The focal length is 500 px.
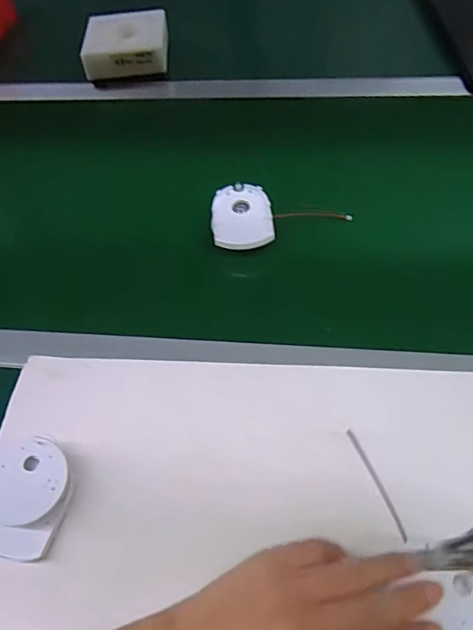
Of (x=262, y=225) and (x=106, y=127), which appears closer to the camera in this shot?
(x=262, y=225)

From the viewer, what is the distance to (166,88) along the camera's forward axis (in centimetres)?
76.8

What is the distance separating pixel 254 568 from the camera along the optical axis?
295 mm

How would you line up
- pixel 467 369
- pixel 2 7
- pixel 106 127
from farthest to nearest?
pixel 106 127, pixel 2 7, pixel 467 369

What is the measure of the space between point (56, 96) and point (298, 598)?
29.37 inches

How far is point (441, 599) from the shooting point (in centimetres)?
30.3

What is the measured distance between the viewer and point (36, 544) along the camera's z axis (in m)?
0.35

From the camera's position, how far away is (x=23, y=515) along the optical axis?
0.35m

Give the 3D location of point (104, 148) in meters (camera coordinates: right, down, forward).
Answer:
(-0.261, -0.327, 0.982)

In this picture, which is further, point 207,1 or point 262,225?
point 207,1

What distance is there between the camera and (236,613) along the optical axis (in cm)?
27.7

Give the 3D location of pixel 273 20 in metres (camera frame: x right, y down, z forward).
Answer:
(0.139, -1.102, 1.878)

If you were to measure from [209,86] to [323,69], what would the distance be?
1.44m

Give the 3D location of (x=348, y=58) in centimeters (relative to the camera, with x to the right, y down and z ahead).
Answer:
(44.2, -101.4, 198.5)

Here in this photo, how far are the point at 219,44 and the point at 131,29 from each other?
1.25 m

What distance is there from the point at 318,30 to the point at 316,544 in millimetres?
2047

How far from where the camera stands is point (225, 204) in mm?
530

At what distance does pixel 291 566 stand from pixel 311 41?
205.1cm

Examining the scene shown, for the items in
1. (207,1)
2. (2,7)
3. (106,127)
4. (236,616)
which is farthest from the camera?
(207,1)

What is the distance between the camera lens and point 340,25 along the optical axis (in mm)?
1925

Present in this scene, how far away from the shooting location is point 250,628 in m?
0.27

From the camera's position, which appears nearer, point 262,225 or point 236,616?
point 236,616

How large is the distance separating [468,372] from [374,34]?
1.98 meters
